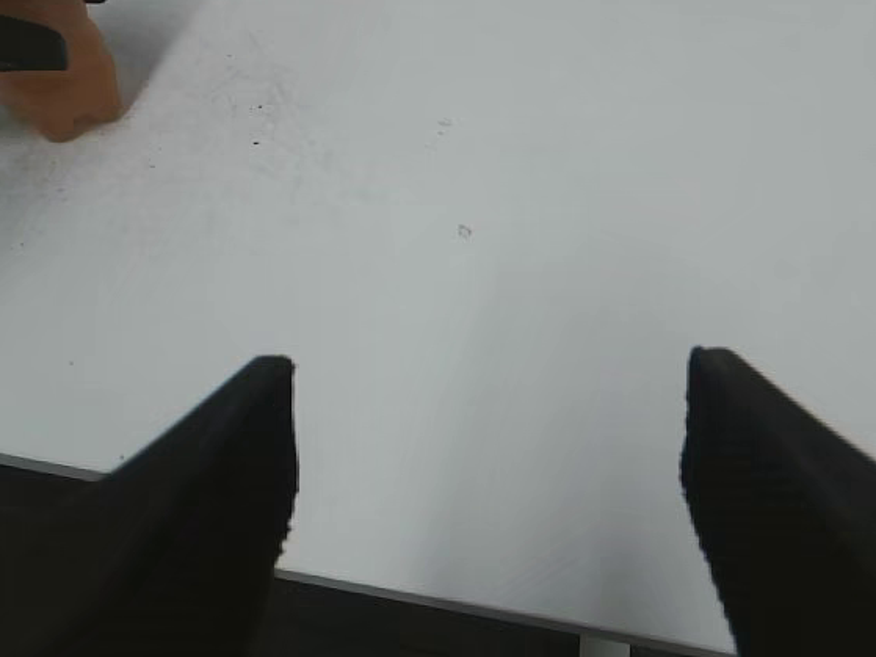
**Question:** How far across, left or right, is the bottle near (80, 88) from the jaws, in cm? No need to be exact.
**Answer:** That's 22 cm left.

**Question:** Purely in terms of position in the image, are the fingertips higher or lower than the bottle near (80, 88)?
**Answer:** In the image, the fingertips appear lower than the bottle near (80, 88).

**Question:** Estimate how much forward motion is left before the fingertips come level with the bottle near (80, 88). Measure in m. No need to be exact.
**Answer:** 0.32 m in the pointing direction.

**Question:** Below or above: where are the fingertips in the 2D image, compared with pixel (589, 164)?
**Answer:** In the 2D image, the fingertips are below pixel (589, 164).

